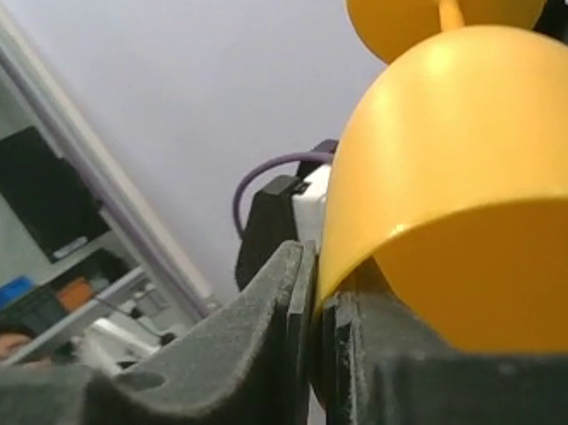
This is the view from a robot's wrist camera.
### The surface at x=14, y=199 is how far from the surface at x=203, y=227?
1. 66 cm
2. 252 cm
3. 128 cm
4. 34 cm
4.

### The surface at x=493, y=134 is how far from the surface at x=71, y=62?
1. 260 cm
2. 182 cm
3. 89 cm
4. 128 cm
3.

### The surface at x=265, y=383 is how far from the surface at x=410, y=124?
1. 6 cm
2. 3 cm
1.

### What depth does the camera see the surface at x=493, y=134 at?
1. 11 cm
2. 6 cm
1.

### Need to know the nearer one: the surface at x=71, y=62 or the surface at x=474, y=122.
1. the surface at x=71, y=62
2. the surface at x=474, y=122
2.

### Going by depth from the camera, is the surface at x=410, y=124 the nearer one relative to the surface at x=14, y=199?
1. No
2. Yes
2.

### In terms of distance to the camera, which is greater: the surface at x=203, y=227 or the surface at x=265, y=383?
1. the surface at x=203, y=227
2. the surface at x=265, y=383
1.

